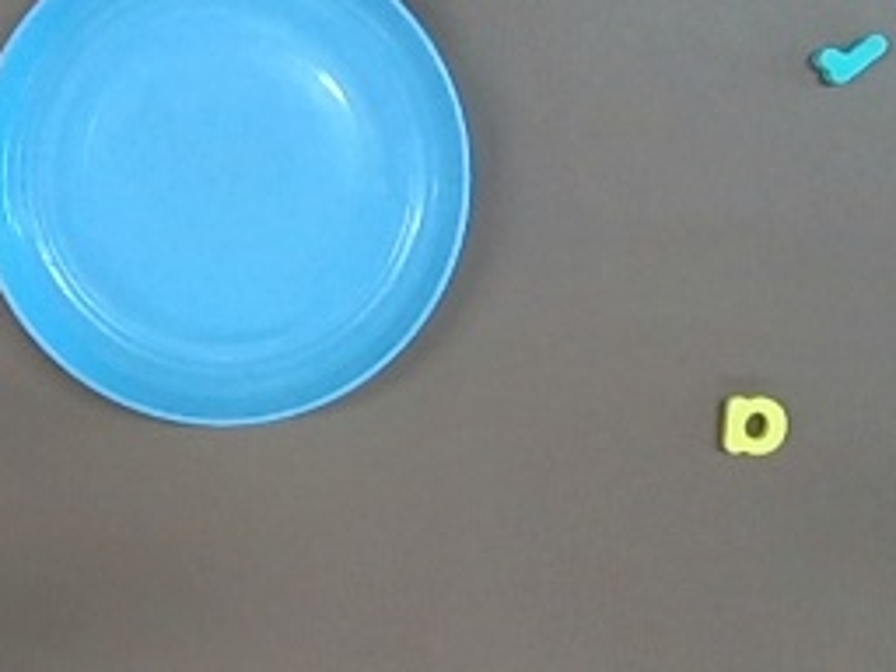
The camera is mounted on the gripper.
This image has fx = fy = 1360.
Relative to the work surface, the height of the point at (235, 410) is 1.9 centimetres.
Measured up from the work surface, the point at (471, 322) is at 0.0 centimetres.
